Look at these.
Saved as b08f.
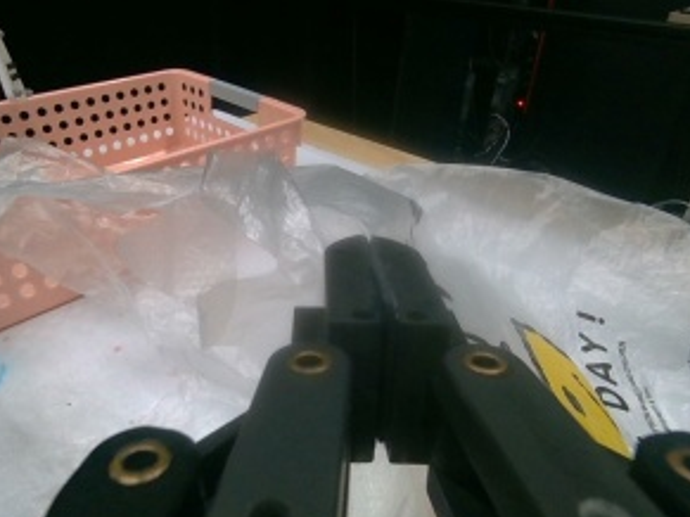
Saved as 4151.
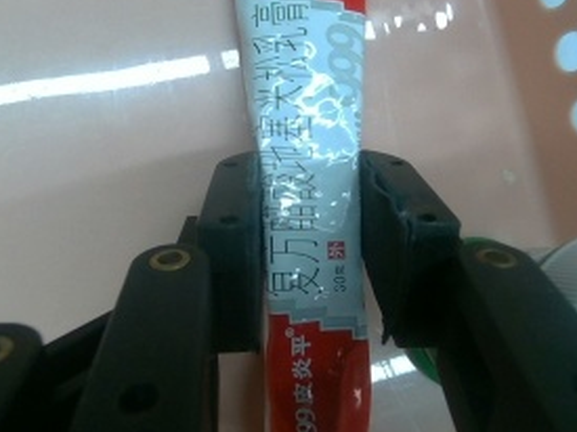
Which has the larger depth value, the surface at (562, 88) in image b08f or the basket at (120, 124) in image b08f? the surface at (562, 88) in image b08f
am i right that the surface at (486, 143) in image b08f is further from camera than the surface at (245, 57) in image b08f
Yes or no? yes
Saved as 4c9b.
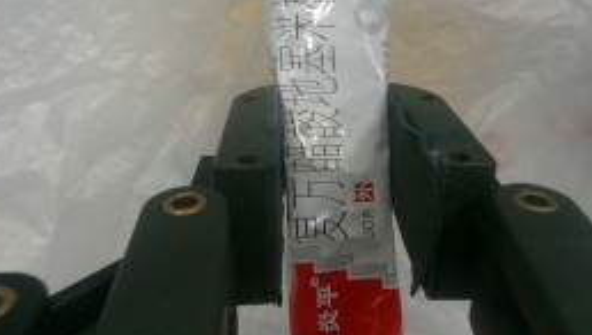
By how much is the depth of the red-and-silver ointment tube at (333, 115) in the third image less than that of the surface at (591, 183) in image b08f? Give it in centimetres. 170 centimeters
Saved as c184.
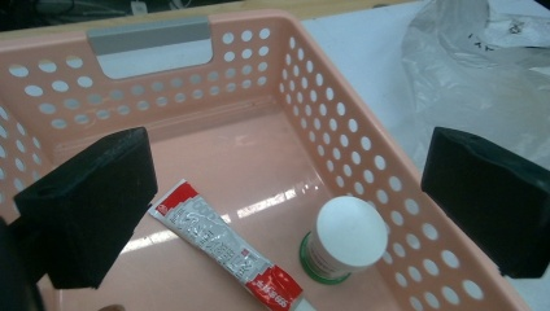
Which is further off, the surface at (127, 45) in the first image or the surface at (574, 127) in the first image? the surface at (574, 127) in the first image
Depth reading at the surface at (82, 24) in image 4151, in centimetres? about 10 centimeters
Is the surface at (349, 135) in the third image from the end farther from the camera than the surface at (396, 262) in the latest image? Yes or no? no
